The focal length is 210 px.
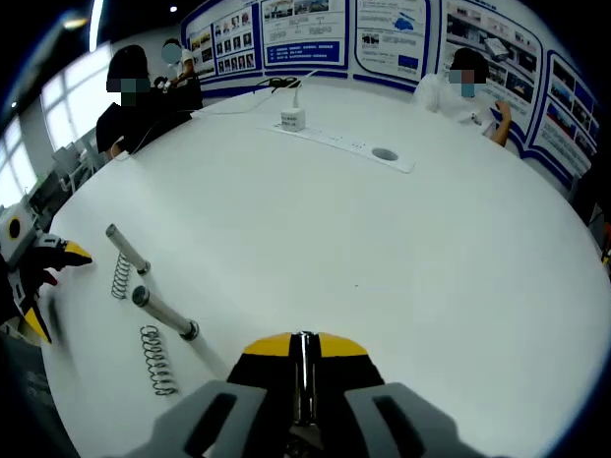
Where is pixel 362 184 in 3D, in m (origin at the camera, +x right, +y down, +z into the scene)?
(0.065, -0.051, 0.227)

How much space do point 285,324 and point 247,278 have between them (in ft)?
0.153

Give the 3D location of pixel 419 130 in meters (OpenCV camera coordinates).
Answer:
(0.264, -0.233, 0.391)

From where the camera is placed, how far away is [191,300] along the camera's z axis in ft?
0.443

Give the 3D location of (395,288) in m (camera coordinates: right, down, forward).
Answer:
(0.067, 0.044, 0.139)

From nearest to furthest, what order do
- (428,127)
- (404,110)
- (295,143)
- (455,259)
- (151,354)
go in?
(151,354)
(455,259)
(295,143)
(428,127)
(404,110)

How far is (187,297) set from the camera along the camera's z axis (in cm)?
13.6

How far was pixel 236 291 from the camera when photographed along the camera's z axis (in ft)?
0.464

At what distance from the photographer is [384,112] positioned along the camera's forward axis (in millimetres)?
472

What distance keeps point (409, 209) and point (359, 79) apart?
2071mm

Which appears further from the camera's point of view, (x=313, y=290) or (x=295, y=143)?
(x=295, y=143)

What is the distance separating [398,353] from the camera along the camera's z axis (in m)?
0.106

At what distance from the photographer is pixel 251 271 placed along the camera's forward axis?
15.3cm

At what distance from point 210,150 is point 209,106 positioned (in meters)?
0.491

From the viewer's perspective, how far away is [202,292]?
5.51 inches

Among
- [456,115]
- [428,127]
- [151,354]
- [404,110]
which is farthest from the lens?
[456,115]

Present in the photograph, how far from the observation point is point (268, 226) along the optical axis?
7.29 inches

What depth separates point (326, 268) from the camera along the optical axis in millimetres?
153

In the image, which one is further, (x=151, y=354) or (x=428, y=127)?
(x=428, y=127)

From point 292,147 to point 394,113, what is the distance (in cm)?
37.7

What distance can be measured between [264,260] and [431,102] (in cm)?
108.8

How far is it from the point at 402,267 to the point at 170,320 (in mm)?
169

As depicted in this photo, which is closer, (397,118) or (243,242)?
(243,242)
